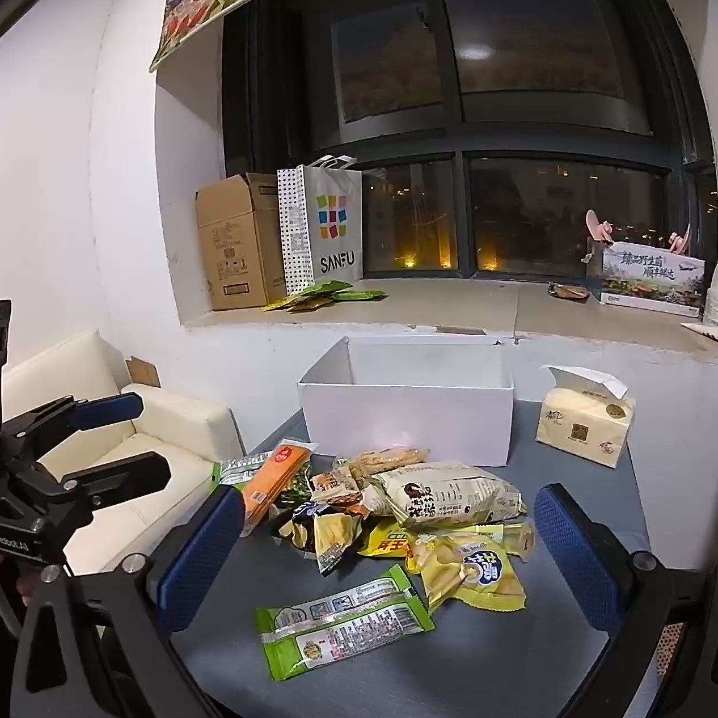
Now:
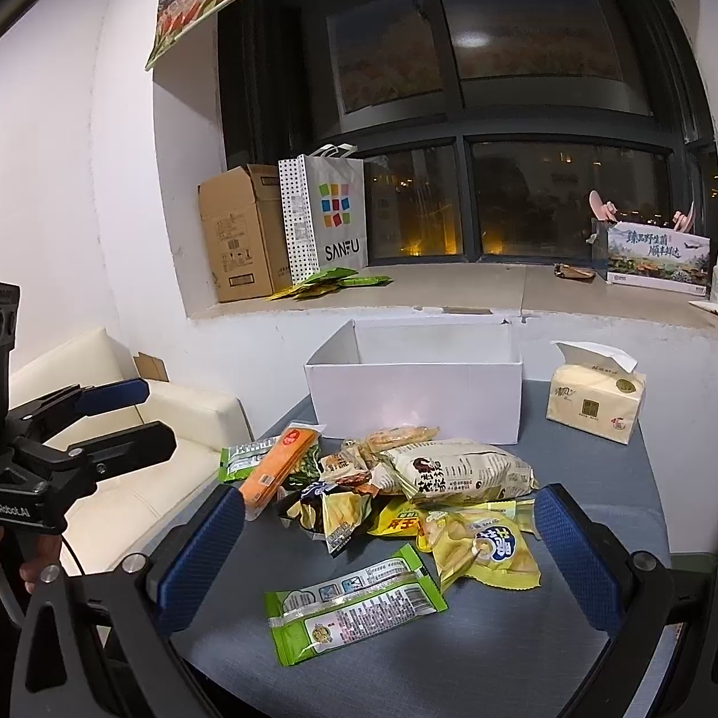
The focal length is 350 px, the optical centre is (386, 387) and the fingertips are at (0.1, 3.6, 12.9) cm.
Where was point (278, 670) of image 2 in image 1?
[270, 684]
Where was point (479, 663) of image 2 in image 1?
[467, 679]
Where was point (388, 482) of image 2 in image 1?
[379, 504]
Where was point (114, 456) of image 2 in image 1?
[109, 489]
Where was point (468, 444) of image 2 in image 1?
[457, 468]
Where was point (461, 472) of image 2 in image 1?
[451, 498]
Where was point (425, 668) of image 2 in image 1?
[412, 684]
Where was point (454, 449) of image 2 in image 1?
[444, 474]
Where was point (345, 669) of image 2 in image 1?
[335, 684]
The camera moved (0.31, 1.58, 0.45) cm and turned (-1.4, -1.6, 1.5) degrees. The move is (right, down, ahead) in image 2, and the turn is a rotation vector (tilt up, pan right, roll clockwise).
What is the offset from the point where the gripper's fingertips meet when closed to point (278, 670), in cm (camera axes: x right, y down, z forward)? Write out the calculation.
Match in image 1: (270, 684)
Lens distortion: too large to triangulate
Estimated depth: about 21.0 cm
Right of the camera: about -9.0 cm
Down from the camera: about 23.6 cm
From the fingertips = (right, down, depth) - fingertips = (-9.0, 23.6, 21.0) - (0.1, 3.6, 12.9) = (-9.1, 20.0, 8.1) cm
Between the fingers? no
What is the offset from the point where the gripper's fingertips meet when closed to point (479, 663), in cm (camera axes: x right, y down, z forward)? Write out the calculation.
Match in image 1: (467, 679)
Lens distortion: too large to triangulate
Estimated depth: about 20.4 cm
Right of the camera: about 7.4 cm
Down from the camera: about 21.7 cm
From the fingertips = (right, down, depth) - fingertips = (7.4, 21.7, 20.4) - (0.1, 3.6, 12.9) = (7.3, 18.1, 7.5) cm
Between the fingers? no
